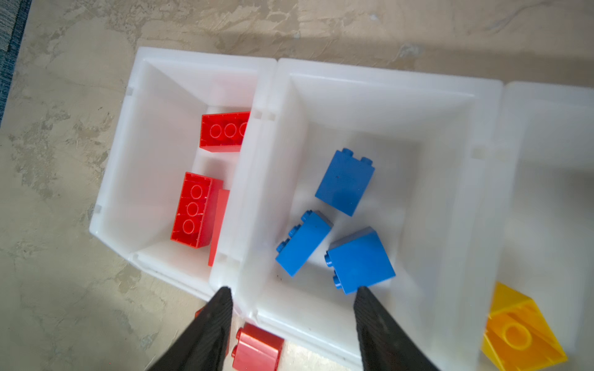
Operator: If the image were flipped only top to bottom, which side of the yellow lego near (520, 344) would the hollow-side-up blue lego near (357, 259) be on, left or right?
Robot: left
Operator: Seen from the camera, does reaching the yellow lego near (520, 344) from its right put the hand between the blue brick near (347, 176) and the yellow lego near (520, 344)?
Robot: no
